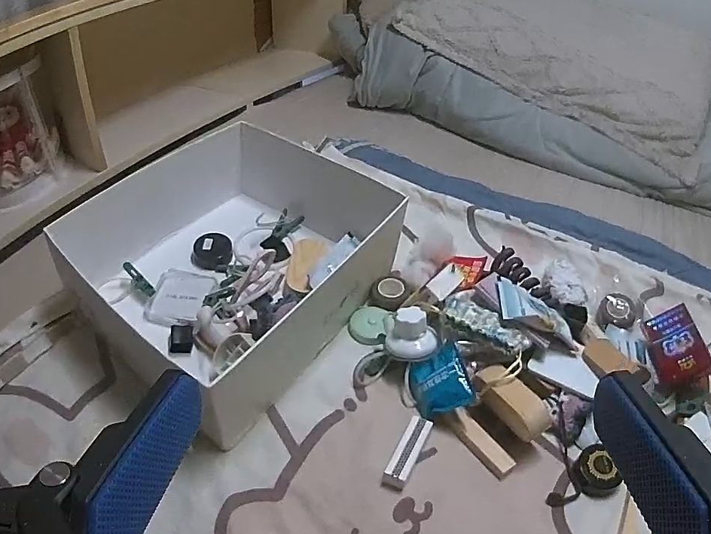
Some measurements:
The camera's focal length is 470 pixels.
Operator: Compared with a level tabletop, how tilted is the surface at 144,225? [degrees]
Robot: 83
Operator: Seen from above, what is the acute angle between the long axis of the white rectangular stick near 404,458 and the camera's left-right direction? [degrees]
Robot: 62
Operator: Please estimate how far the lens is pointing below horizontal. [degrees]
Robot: 40
